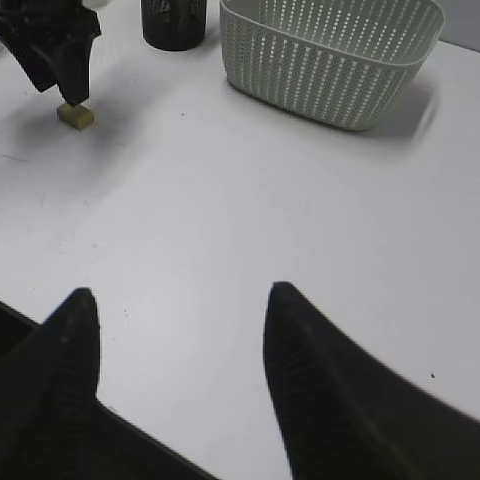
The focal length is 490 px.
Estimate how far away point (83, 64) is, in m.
0.418
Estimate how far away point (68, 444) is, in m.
0.094
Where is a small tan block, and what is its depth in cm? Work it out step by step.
Position in the image: (79, 117)
Endpoints: (59, 106), (90, 123)
Apparent size = sqrt((90 - 59)^2 + (123 - 106)^2) = 35 px
True size: about 3.7 cm
Distance from the camera = focal length * true size / apparent size = 490 * 3.7 / 35 = 51.8 cm
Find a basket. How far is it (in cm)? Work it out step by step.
Position in the image: (334, 62)
Endpoints: (225, 65), (421, 65)
Apparent size = 421 - 225 = 196 px
True size: about 18.8 cm
Distance from the camera = focal length * true size / apparent size = 490 * 18.8 / 196 = 47.0 cm
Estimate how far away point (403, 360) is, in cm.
34.7
